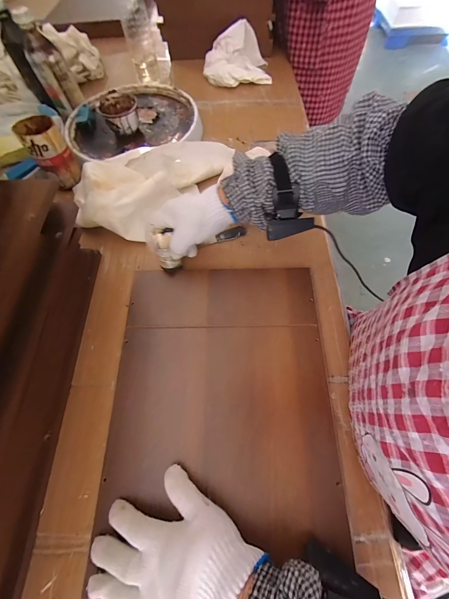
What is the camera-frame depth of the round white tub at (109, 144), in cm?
55.5
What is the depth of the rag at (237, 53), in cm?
67.2
